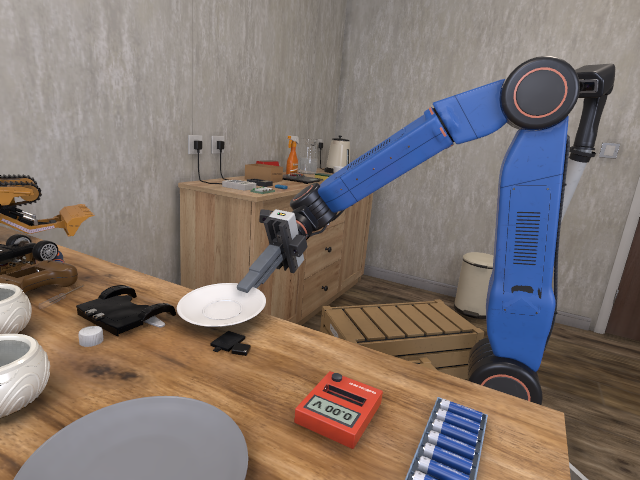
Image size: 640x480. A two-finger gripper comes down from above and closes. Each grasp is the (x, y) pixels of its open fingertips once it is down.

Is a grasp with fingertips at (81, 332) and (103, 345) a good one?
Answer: Yes

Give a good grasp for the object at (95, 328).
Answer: [[70, 335], [99, 350]]

